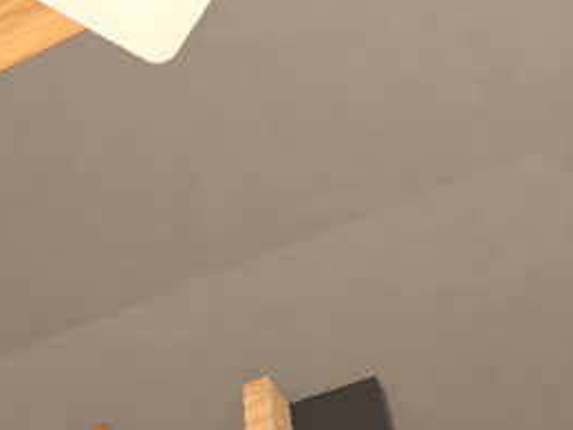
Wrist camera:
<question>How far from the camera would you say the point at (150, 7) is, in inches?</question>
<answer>About 16.8 in from the camera.</answer>
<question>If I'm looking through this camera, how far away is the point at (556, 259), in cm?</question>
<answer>Around 151.1 cm.</answer>
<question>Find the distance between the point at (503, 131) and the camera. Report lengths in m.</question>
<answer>I'd estimate 1.297 m.</answer>
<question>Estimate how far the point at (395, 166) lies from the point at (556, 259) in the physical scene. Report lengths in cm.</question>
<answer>It's about 44.0 cm.</answer>
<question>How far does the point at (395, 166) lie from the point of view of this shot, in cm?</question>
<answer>Approximately 132.2 cm.</answer>
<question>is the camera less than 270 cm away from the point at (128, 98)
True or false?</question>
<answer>true</answer>
